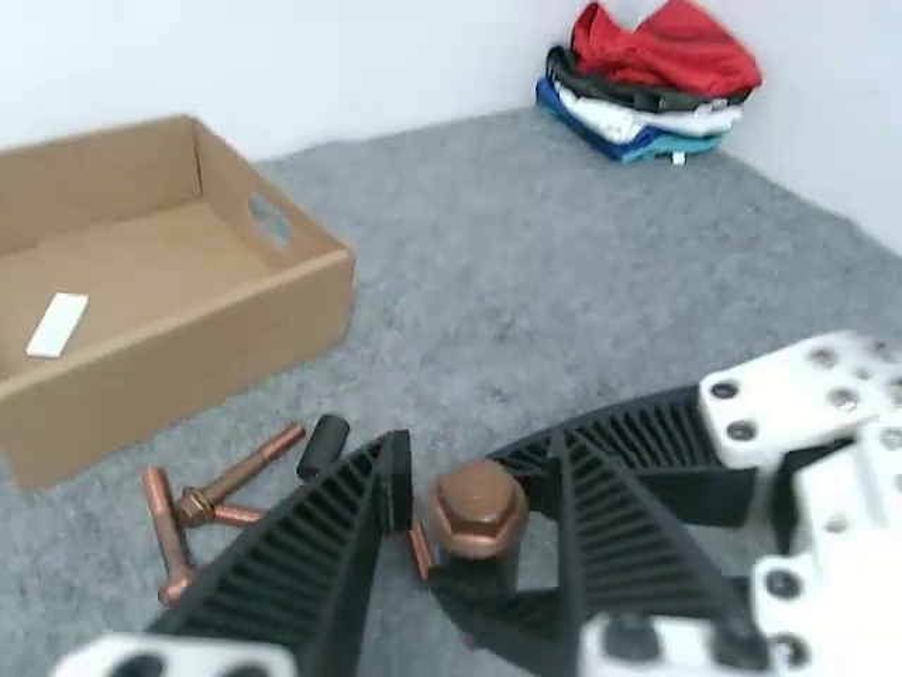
Is a gripper opening of 4 centimetres wide enough to fit around the copper-coloured hex-head bolt at (477,507)?
A) No
B) Yes
Answer: B)
The copper bolt at (195,504) doesn't move. Which way, right or left, does the copper-coloured hex-head bolt at (477,507) need to travel in the image to reach it?
A) right
B) left
Answer: B)
Seen from the camera, does the copper bolt at (195,504) have to move closer or farther to get over to the copper-coloured hex-head bolt at (477,507)?
A) closer
B) farther
Answer: A)
